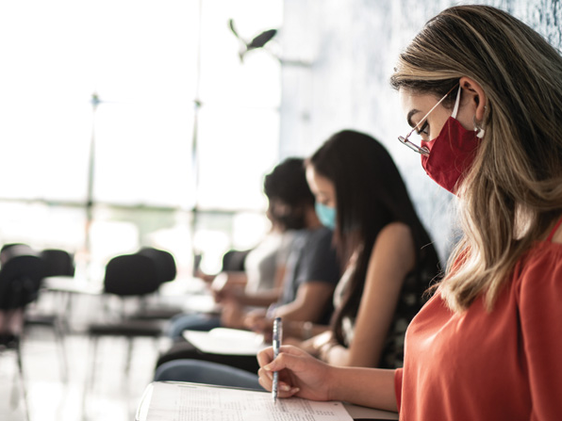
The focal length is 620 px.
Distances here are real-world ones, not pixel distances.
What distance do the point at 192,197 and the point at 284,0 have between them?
2.66 metres

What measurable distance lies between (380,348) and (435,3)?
109cm

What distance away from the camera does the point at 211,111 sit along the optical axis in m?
6.99

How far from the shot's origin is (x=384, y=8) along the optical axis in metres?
2.68

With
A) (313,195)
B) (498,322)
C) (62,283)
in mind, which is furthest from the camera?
(62,283)

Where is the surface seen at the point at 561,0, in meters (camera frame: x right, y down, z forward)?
(0.55, -0.41, 1.21)

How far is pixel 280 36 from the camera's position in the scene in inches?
297

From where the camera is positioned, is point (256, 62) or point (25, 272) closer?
point (25, 272)

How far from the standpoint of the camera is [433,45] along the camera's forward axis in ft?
3.15

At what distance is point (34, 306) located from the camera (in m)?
6.35

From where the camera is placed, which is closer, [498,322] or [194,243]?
[498,322]

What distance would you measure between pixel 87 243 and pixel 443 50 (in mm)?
6364

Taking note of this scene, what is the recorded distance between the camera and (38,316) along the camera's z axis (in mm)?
5462

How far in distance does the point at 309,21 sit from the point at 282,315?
401 cm

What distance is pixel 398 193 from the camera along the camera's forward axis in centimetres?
178

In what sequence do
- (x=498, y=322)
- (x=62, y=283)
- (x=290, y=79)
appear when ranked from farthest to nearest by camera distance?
(x=290, y=79) → (x=62, y=283) → (x=498, y=322)

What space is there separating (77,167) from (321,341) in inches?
217

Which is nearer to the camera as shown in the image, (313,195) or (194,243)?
(313,195)

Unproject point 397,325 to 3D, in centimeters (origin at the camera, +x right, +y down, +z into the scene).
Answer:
(31, 31, 165)

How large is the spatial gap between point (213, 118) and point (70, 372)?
3391 millimetres

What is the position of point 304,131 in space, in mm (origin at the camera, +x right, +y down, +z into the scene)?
(220, -753, 5880)

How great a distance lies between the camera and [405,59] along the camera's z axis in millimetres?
1019

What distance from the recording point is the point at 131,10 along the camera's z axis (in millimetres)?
6947
